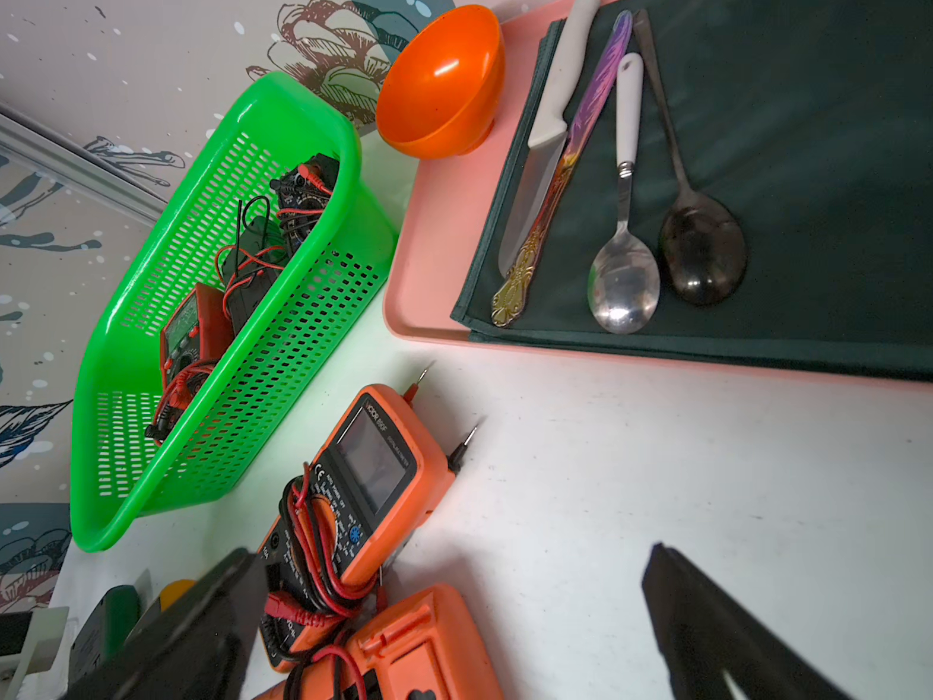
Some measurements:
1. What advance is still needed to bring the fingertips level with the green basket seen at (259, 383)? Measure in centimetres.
Something like 20.3 cm.
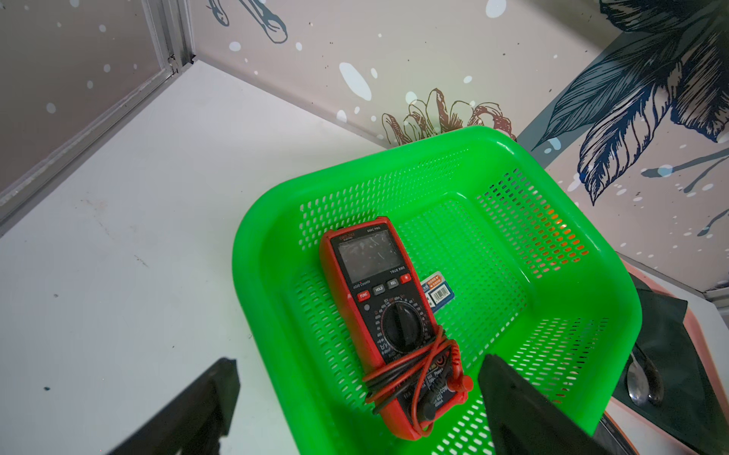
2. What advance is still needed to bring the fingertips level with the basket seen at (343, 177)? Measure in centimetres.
Something like 16.0 cm.
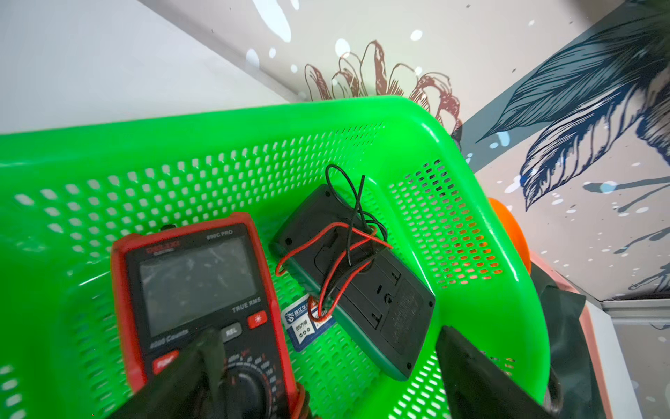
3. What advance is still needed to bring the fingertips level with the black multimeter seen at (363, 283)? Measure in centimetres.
Something like 9.5 cm.
